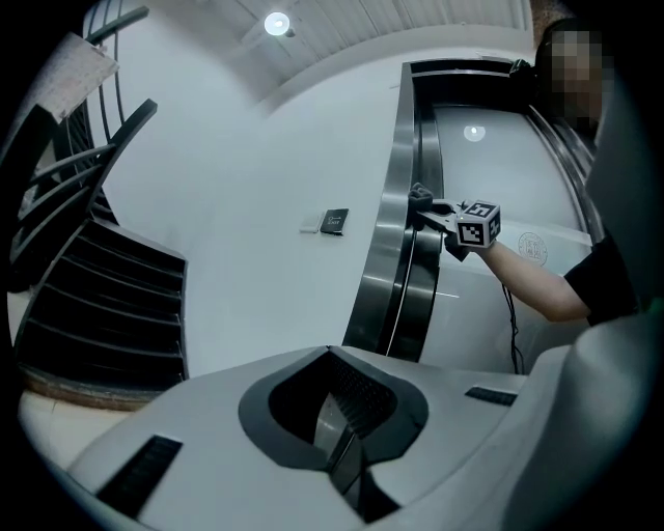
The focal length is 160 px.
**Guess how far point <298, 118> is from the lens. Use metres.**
1.275 metres

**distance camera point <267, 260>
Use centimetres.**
63.0 centimetres

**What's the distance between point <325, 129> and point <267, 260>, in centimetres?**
97.6 centimetres

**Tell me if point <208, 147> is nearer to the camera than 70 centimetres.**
no

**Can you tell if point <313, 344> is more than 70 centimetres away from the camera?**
no

